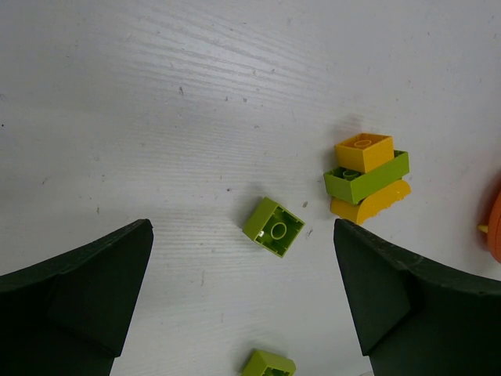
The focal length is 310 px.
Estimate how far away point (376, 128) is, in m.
0.267
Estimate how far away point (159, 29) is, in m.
0.173
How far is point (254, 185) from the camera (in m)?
0.227
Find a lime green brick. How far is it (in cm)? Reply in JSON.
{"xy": [274, 227], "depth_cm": 22.8}
